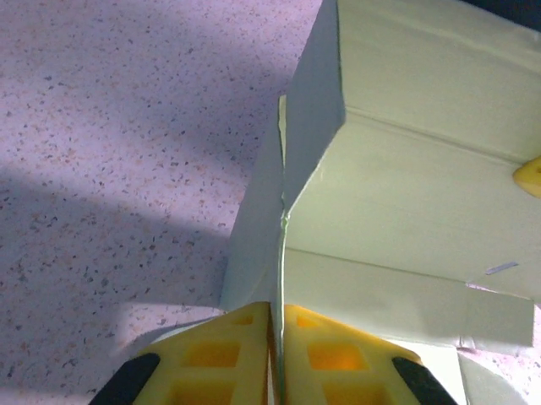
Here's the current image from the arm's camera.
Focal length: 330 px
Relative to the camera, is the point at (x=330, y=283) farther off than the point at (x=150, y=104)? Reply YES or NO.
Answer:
NO
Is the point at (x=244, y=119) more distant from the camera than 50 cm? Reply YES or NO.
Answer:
NO
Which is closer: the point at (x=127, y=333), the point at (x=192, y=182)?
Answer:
The point at (x=127, y=333)
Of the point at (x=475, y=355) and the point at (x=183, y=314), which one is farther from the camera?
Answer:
The point at (x=475, y=355)
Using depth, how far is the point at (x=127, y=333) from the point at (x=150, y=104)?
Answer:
~15 cm
